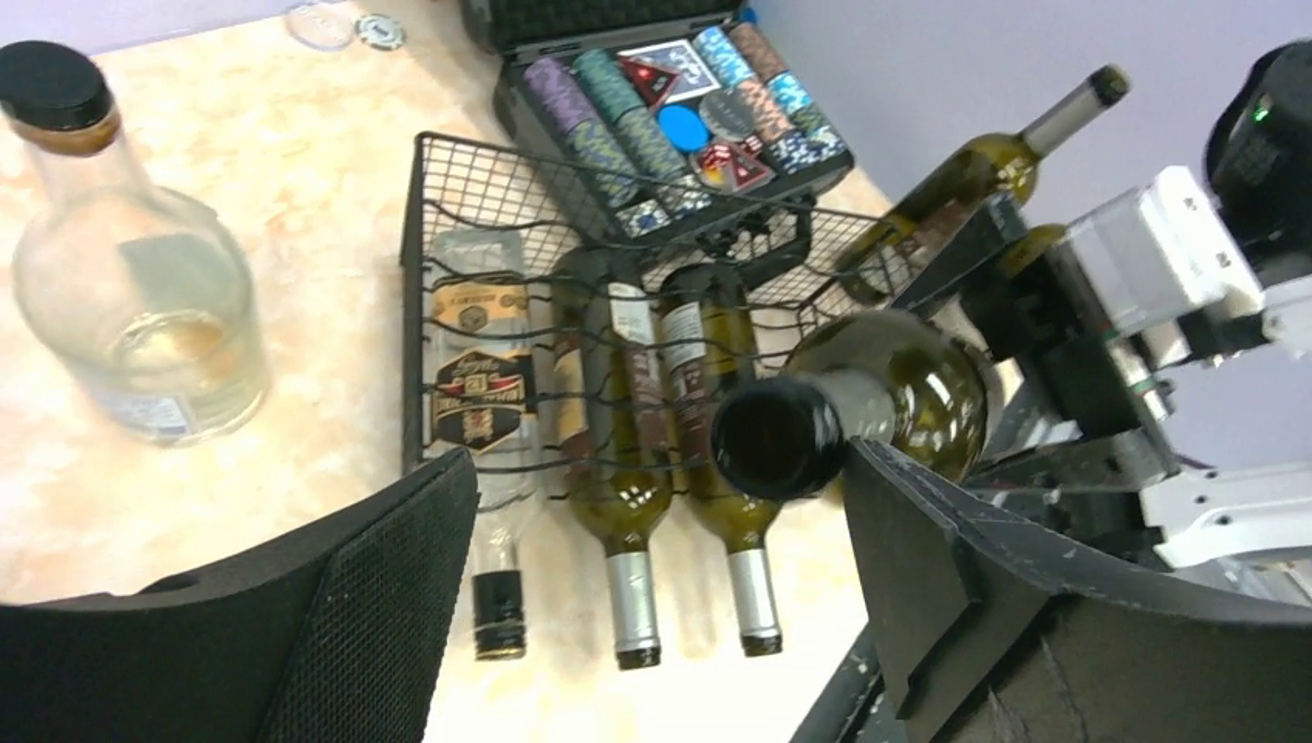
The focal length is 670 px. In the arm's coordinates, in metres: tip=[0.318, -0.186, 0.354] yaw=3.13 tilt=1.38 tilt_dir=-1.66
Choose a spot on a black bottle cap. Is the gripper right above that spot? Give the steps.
Black bottle cap: pixel (56, 96)
Going straight down, the gripper lands at: (482, 623)
Offset right in the image ≈ -0.177 m
Offset up in the image ≈ 0.119 m
Image right, in the arm's axes = (cos(yaw), sin(yaw)) = (cos(3.13), sin(3.13)) = (-1.000, 0.012)
Image up, in the arm's axes = (-sin(yaw), cos(yaw)) = (-0.012, -1.000)
Move = offset right * image right + offset up * image up = -0.177 * (-1.000, 0.012) + 0.119 * (-0.012, -1.000) = (0.176, -0.121) m
New position = tip + move = (0.318, -0.186) + (0.176, -0.121) = (0.494, -0.307) m
Length of the move = sqrt(0.176^2 + (-0.121)^2) = 0.214 m
Lined up (within 0.02 m)? 0.214 >= 0.02, so no
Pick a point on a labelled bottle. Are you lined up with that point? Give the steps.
Labelled bottle: pixel (480, 375)
Going straight down, the gripper lands at: (482, 623)
Offset right in the image ≈ -0.024 m
Offset up in the image ≈ 0.142 m
Image right, in the arm's axes = (cos(yaw), sin(yaw)) = (cos(3.13), sin(3.13)) = (-1.000, 0.012)
Image up, in the arm's axes = (-sin(yaw), cos(yaw)) = (-0.012, -1.000)
Move = offset right * image right + offset up * image up = -0.024 * (-1.000, 0.012) + 0.142 * (-0.012, -1.000) = (0.022, -0.142) m
New position = tip + move = (0.318, -0.186) + (0.022, -0.142) = (0.340, -0.328) m
Length of the move = sqrt(0.022^2 + (-0.142)^2) = 0.144 m
Lined up (within 0.02 m)? 0.144 >= 0.02, so no
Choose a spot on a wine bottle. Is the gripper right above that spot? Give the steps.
Wine bottle: pixel (613, 417)
Going straight down, the gripper lands at: (482, 623)
Offset right in the image ≈ 0.065 m
Offset up in the image ≈ 0.132 m
Image right, in the arm's axes = (cos(yaw), sin(yaw)) = (cos(3.13), sin(3.13)) = (-1.000, 0.012)
Image up, in the arm's axes = (-sin(yaw), cos(yaw)) = (-0.012, -1.000)
Move = offset right * image right + offset up * image up = 0.065 * (-1.000, 0.012) + 0.132 * (-0.012, -1.000) = (-0.067, -0.131) m
New position = tip + move = (0.318, -0.186) + (-0.067, -0.131) = (0.251, -0.317) m
Length of the move = sqrt((-0.067)^2 + (-0.131)^2) = 0.147 m
Lined up (within 0.02 m)? 0.147 >= 0.02, so no
